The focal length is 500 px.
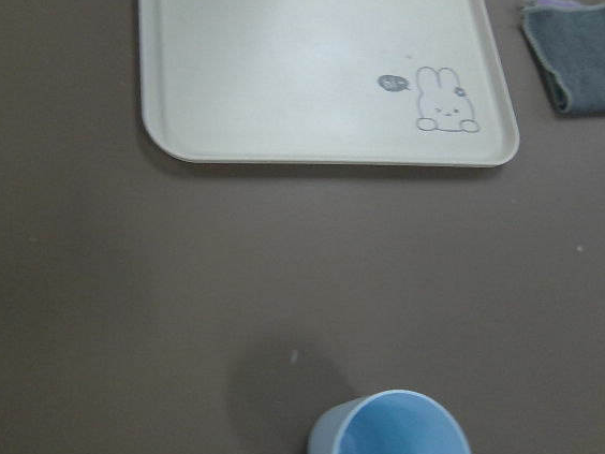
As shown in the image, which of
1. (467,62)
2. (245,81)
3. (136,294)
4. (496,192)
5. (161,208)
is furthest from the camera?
(467,62)

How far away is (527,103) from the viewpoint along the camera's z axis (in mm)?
454

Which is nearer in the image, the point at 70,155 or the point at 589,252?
the point at 70,155

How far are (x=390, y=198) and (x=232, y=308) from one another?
5.89 inches

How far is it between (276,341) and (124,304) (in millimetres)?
100

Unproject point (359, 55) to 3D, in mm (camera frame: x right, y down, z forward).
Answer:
(48, -144, 419)

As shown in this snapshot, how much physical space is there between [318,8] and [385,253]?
0.217 metres

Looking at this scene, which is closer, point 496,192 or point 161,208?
point 161,208

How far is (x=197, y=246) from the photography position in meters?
0.337

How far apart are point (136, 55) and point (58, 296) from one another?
182 millimetres

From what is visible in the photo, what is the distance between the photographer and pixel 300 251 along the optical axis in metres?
0.356

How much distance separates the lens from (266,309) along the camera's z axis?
33.7 cm

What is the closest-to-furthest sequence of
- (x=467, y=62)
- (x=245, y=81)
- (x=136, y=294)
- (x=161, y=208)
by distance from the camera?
(x=136, y=294), (x=161, y=208), (x=245, y=81), (x=467, y=62)

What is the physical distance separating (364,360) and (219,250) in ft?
0.409

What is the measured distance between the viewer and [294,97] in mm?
390

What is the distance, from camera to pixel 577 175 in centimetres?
44.4

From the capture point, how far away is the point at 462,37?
0.456m

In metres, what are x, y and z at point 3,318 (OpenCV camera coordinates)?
(-0.177, 0.054, 0.294)

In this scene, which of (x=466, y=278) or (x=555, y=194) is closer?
(x=466, y=278)

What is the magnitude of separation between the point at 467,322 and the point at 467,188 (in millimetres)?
109

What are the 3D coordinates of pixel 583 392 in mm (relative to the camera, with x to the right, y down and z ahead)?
(213, 126, 381)

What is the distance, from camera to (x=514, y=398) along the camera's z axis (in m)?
0.365

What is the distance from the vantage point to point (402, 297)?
0.366 meters
